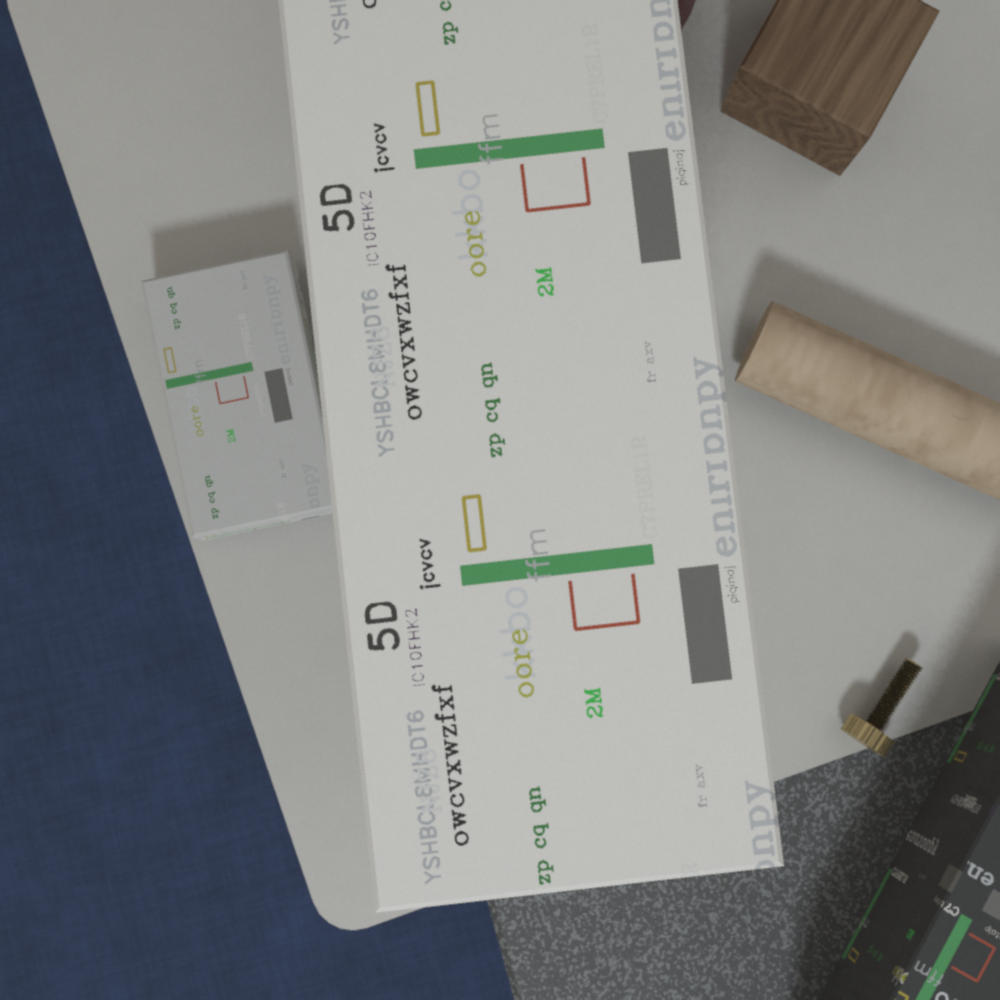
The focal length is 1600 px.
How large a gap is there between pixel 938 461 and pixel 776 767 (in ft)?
0.318

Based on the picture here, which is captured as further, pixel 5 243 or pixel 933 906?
pixel 5 243

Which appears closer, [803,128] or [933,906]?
[933,906]

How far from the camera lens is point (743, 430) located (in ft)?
1.504

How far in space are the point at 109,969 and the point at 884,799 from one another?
0.960 metres

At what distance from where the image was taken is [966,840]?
402mm

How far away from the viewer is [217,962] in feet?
4.161

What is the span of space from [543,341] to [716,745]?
6.5 centimetres

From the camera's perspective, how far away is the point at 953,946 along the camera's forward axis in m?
0.394

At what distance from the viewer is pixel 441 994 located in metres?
1.266

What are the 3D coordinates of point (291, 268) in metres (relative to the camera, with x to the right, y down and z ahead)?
(-0.058, -0.064, 0.442)

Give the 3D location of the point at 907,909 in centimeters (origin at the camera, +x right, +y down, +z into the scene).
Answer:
(10.6, 10.7, 41.6)

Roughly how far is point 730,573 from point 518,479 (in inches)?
1.34

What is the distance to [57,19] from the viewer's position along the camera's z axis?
1.530 ft

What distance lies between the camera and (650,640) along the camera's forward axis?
0.234 metres

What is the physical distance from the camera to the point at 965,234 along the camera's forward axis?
462mm

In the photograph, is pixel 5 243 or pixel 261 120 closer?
pixel 261 120

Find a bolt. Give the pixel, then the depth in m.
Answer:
[882,711], 0.444 m
